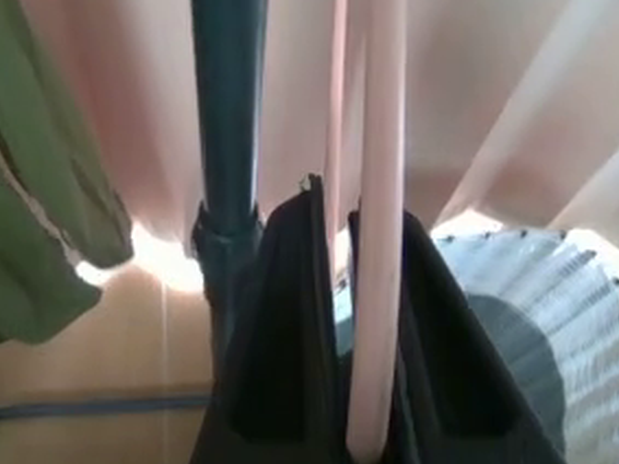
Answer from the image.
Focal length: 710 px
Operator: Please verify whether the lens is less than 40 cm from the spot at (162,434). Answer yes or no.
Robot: No
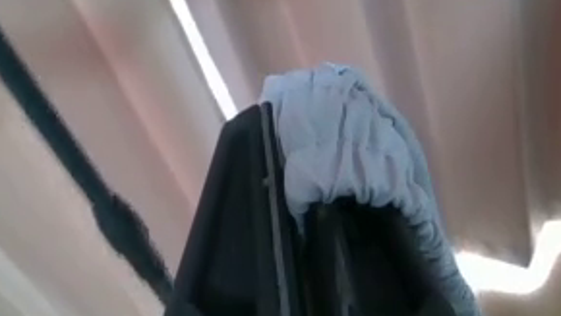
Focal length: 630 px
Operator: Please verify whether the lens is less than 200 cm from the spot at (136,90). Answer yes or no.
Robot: Yes
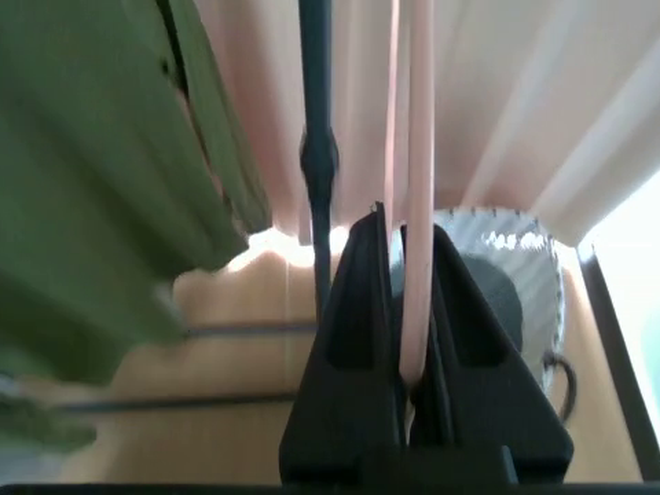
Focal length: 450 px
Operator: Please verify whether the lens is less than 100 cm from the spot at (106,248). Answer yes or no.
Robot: Yes
